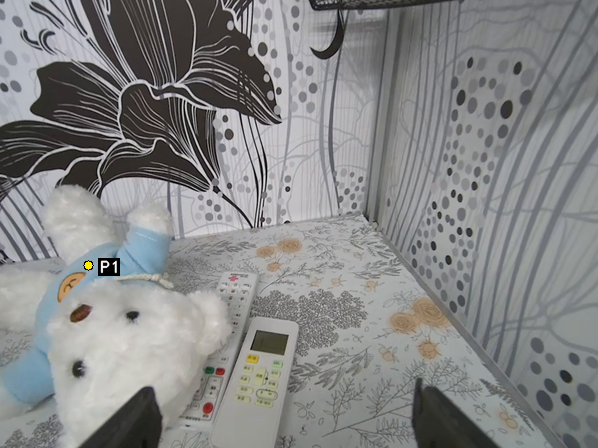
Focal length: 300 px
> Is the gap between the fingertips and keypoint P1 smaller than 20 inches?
Yes.
